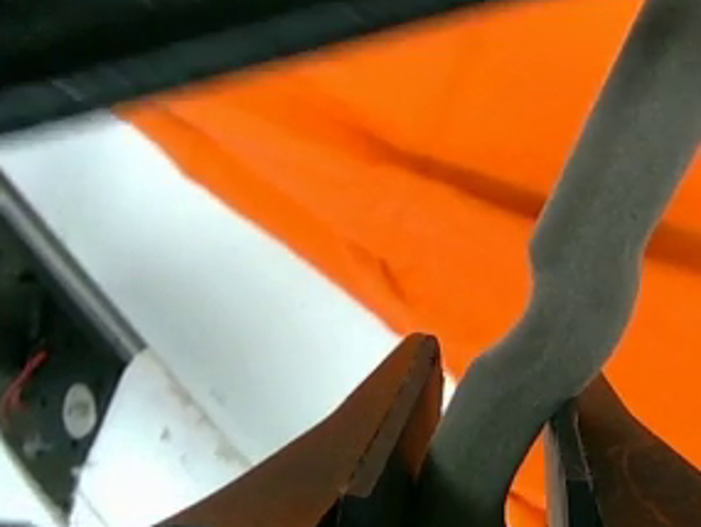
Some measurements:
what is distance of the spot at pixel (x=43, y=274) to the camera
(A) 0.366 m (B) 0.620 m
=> B
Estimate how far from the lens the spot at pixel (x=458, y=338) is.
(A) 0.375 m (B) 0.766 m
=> A
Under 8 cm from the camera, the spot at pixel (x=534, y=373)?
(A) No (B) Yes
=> A
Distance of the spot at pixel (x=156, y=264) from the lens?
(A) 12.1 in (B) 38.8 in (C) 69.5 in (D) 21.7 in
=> D
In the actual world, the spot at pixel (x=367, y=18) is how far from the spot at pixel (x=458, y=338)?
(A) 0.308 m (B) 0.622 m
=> A
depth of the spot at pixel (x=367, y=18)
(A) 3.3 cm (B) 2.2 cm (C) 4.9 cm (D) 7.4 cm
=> D
